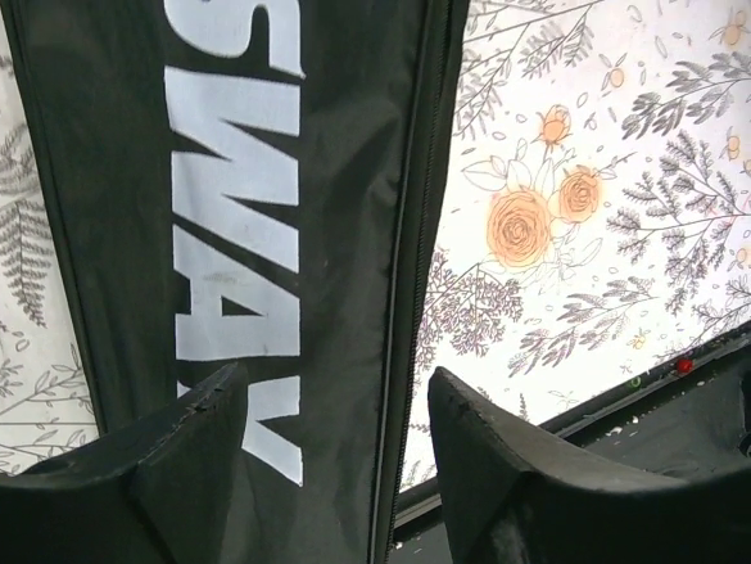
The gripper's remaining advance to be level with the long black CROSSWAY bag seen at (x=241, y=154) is 8 centimeters.
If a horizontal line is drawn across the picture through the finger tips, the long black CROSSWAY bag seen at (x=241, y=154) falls above it.
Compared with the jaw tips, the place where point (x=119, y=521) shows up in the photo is lower.
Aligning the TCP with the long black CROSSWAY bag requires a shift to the left.
